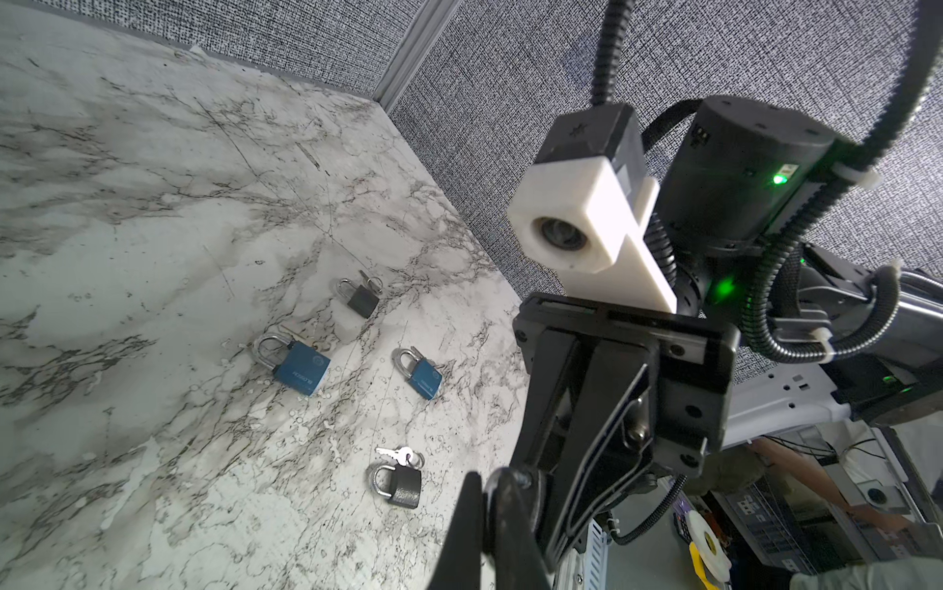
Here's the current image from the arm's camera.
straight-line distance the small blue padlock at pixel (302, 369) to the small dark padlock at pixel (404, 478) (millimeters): 133
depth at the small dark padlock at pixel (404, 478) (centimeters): 31.3
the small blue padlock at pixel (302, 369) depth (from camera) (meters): 0.293
